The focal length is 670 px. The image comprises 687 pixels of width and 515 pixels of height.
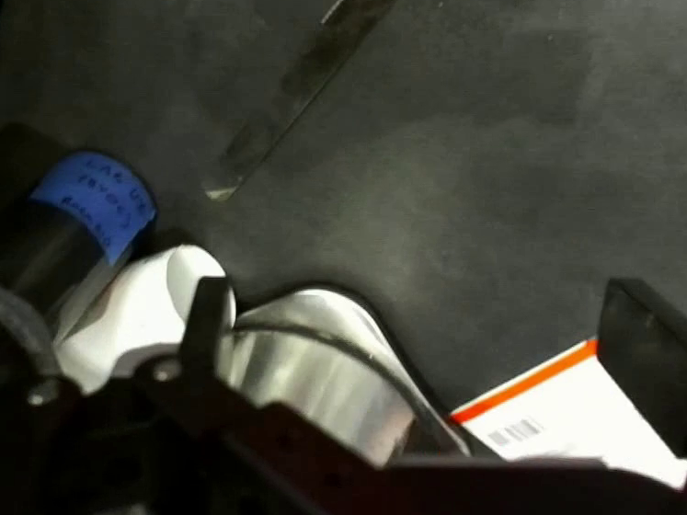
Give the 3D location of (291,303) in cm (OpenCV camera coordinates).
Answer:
(-2.8, 2.4, 36.2)

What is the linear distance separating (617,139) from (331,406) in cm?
18.0

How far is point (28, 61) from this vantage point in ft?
1.052

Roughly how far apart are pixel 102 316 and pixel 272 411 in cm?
26.6

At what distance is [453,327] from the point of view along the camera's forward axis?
13.99 inches

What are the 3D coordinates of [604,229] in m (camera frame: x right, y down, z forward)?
(0.112, -0.012, 0.299)

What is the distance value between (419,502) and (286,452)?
0.018 m

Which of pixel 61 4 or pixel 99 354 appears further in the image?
pixel 99 354

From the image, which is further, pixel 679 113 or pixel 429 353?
pixel 429 353

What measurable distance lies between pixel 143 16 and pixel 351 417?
0.215 m

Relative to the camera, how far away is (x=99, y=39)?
30.3cm

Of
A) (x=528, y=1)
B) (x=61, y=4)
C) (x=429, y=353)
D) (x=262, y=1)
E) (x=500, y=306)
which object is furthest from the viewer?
(x=429, y=353)

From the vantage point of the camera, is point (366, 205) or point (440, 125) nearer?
point (440, 125)

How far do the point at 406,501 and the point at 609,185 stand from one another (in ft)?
0.782

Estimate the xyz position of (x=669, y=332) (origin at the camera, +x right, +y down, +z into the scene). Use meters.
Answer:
(0.063, 0.014, 0.138)

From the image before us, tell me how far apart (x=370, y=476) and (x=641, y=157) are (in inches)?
9.11

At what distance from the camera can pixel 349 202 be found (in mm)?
324

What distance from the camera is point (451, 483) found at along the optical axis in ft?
0.307

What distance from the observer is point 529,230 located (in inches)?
12.14

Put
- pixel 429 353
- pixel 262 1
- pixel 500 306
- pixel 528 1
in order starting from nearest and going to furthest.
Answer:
pixel 528 1 < pixel 262 1 < pixel 500 306 < pixel 429 353

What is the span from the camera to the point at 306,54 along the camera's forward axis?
28.3cm

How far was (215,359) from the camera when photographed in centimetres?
12.4

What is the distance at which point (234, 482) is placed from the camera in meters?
0.090
